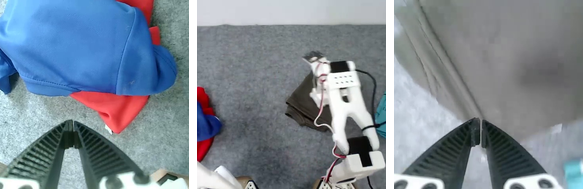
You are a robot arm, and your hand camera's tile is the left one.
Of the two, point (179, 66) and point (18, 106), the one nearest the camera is point (179, 66).
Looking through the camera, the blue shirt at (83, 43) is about 20 centimeters away.
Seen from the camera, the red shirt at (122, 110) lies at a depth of 24 centimeters.
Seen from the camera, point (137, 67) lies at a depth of 21 centimeters.
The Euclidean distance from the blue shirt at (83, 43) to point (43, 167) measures 15 centimeters.
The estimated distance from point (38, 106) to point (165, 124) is 20 centimeters.
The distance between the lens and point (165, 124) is 25 centimeters.
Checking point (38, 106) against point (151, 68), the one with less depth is point (151, 68).
